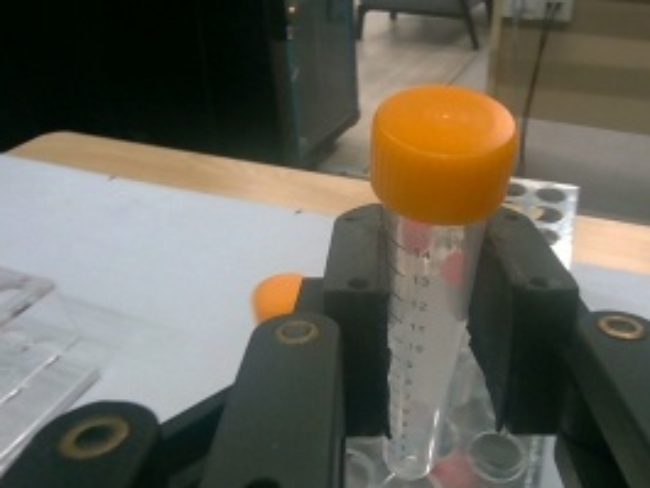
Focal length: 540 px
Need to know how much deeper the spot at pixel 18,185 is than the spot at pixel 207,307.
(a) 16.8 cm (b) 7.7 cm
-> a
Along the viewing direction, how far away is the spot at pixel 307,150?
(a) 185.7 cm (b) 383.0 cm (c) 266.7 cm
-> a
Which sits further from the lens, the spot at pixel 298,378 or the spot at pixel 560,33?
(a) the spot at pixel 298,378 (b) the spot at pixel 560,33
-> b
What's the z-distance of the spot at pixel 148,332 from the camera?
(a) 54.6 cm (b) 83.9 cm (c) 128.9 cm (d) 35.5 cm
-> d
Does the spot at pixel 170,197 sit beyond the 40 cm mark from the camera?
(a) No (b) Yes
-> b
